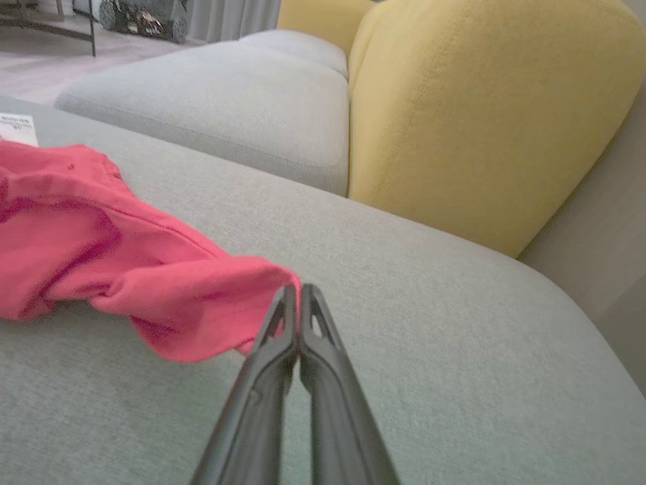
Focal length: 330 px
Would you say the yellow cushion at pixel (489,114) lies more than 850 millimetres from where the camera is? no
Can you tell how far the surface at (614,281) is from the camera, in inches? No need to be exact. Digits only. 18
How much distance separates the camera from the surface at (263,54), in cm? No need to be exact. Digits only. 119
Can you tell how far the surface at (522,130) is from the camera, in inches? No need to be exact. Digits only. 19
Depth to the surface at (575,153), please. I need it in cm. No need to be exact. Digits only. 50
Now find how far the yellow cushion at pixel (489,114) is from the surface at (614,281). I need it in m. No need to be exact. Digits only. 0.27
